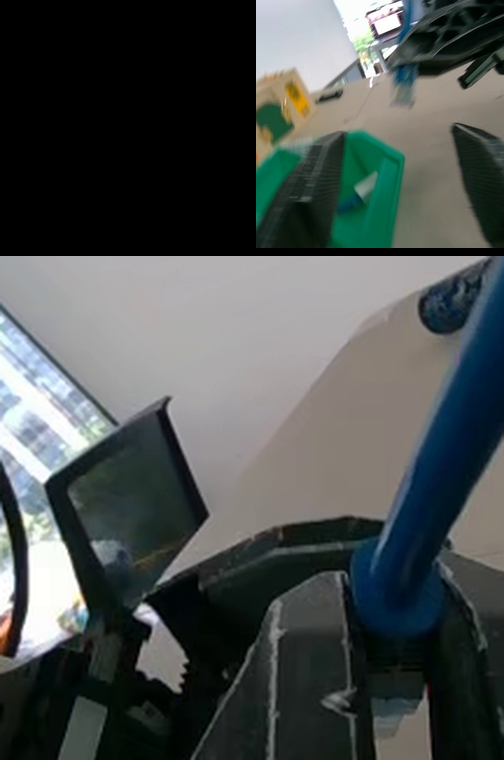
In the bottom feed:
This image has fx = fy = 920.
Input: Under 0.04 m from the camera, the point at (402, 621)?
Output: nope
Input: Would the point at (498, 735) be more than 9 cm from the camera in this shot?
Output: nope
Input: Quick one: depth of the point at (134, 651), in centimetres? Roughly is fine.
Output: Approximately 20 cm.
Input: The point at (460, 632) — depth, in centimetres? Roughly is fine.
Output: That's 8 cm.
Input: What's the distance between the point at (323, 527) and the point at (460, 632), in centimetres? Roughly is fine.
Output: Around 8 cm, point to point.
